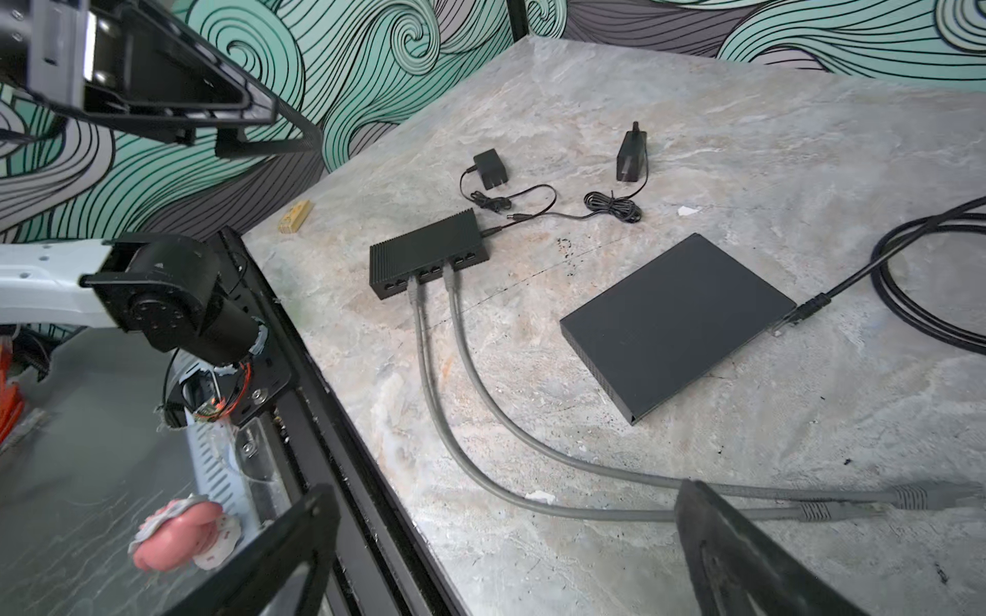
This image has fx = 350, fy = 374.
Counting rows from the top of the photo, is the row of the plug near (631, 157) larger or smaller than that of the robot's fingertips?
smaller

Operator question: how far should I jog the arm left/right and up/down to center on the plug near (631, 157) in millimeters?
right by 152 millimetres and up by 46 millimetres

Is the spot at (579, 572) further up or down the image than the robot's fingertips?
down

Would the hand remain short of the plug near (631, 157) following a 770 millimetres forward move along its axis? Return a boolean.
false

